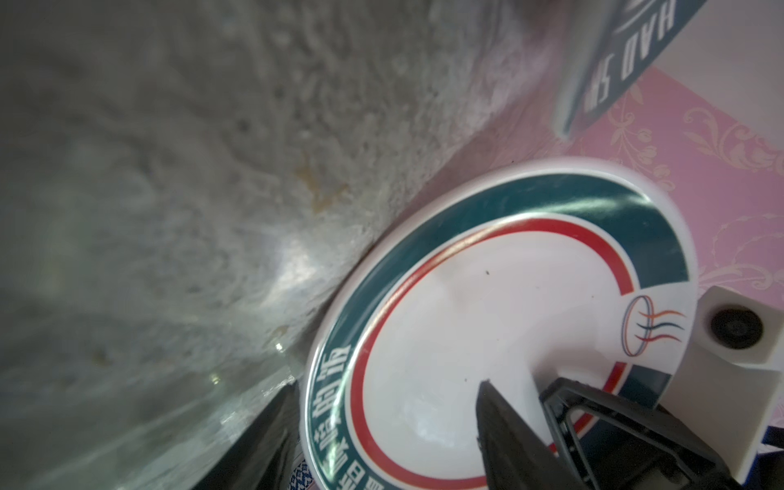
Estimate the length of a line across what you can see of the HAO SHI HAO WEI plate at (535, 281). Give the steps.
True size ≈ 16.0 cm
Edge pixels: (302, 417), (689, 232)
Apparent size = √((689 - 302)² + (417 - 232)²) = 429 px
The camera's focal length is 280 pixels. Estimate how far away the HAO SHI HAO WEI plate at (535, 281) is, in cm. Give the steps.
Distance from the camera = focal length × true size / apparent size = 280 × 16.0 / 429 = 10.4 cm
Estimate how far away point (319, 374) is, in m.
0.086
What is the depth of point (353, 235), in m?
0.068
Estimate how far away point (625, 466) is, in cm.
13.9
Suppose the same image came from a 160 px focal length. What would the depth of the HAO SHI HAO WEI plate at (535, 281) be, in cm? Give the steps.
Distance from the camera = focal length × true size / apparent size = 160 × 16.0 / 429 = 6.0 cm
